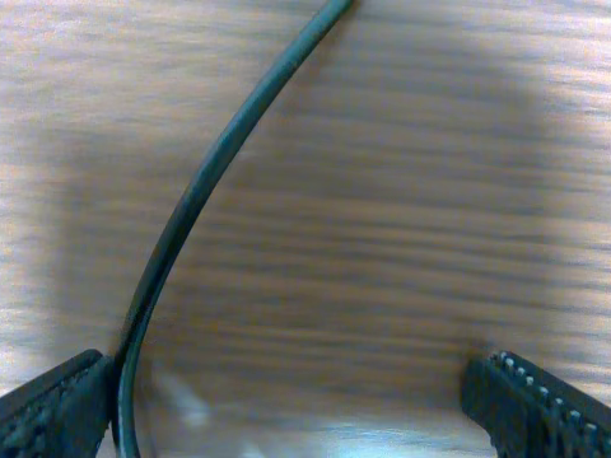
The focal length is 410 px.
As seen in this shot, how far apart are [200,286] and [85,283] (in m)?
0.028

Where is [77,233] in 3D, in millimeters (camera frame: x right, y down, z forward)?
(-55, 1, 99)

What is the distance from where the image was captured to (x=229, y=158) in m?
0.097

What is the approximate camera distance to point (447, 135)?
0.324 ft

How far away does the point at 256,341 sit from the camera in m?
0.099

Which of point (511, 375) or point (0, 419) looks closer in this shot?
point (0, 419)

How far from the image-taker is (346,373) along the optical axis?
99 millimetres

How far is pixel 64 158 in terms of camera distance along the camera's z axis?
0.099 meters

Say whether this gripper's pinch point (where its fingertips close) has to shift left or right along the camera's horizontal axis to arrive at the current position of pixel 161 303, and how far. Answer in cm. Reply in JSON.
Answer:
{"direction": "left", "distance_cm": 3.3}

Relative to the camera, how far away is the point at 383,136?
9.9 cm

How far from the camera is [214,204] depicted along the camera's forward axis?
99 millimetres

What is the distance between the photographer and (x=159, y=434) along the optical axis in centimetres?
9.9

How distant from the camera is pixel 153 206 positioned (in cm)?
9.9

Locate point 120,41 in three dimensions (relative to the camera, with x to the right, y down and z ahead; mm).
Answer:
(-45, -46, 99)

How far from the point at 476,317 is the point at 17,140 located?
0.119m

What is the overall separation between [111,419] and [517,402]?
0.295 feet

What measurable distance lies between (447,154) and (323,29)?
41 mm

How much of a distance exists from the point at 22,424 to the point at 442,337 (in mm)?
86

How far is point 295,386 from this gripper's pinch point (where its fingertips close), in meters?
0.005

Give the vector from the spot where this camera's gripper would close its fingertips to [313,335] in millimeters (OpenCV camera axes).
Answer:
(4, -8, 4)

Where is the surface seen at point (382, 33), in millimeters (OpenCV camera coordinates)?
(18, -47, 99)

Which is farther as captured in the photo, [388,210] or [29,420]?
[388,210]

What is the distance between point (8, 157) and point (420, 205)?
10.1 cm

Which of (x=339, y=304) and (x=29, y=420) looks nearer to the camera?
(x=29, y=420)
